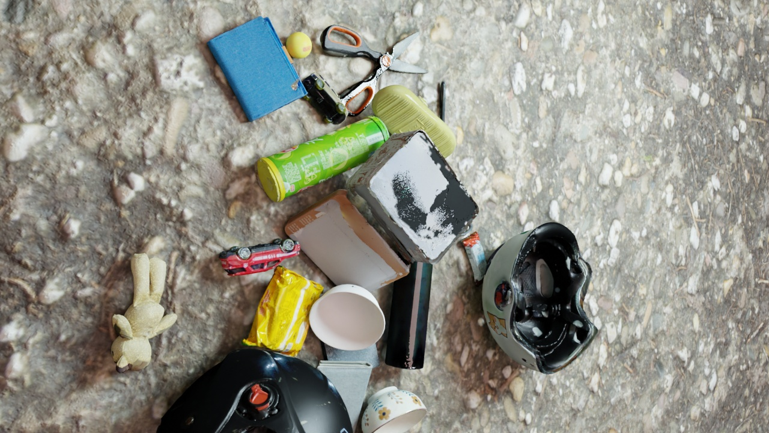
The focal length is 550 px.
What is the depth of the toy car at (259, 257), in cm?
82.9
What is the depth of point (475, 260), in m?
1.052
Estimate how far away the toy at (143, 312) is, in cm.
74.1
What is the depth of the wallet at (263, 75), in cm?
83.7
